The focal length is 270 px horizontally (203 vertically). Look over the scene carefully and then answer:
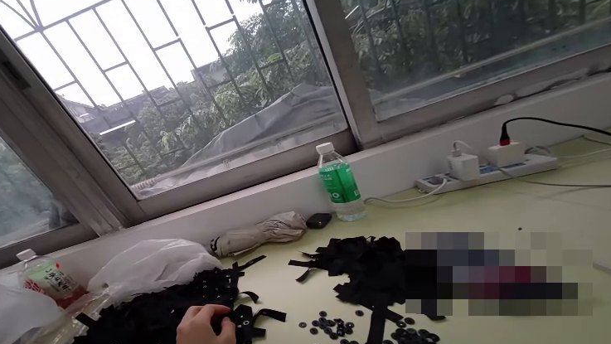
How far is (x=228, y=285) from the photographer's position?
444 millimetres

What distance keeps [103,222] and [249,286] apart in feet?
1.524

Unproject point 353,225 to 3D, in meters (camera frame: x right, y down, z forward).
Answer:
(0.098, 0.153, 0.597)

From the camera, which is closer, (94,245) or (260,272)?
(260,272)

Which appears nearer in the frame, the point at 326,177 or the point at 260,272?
the point at 260,272

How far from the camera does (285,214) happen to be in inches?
23.33

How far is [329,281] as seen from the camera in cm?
42.2

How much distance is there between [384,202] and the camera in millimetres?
679

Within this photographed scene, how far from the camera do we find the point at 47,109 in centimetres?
53.2

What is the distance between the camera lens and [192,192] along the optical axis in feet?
2.261

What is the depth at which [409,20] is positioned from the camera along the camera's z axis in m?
1.595

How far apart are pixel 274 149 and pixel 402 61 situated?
1.330 meters

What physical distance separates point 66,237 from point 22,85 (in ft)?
1.716

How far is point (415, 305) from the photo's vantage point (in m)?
0.348

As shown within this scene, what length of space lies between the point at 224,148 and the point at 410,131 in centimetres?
53.6

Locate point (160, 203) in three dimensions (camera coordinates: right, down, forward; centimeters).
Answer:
(-40.8, 11.2, 67.8)

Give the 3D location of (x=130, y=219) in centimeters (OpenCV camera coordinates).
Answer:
(-48.7, 17.2, 63.8)

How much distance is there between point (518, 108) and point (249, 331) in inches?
33.90

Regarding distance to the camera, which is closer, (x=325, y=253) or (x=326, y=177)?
(x=325, y=253)

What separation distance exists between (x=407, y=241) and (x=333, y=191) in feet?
0.617

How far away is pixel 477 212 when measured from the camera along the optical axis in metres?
0.571
